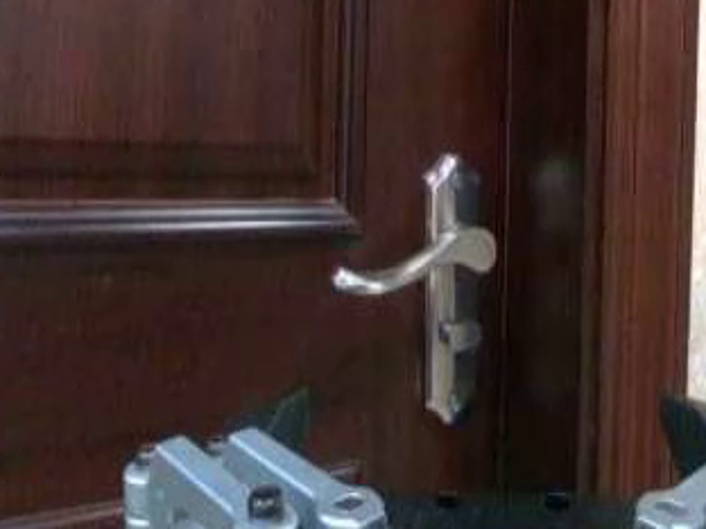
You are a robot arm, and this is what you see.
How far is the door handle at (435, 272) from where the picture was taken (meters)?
Somewhere near 0.526 meters.
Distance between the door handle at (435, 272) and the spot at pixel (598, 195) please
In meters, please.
It comes to 0.125 meters.
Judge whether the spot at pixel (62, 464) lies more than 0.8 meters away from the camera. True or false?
False
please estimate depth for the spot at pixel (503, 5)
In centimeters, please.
Roughly 53.5 centimeters.
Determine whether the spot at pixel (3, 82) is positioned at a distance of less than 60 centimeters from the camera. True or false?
True
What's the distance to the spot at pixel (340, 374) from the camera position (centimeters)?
Maybe 52.2 centimeters.
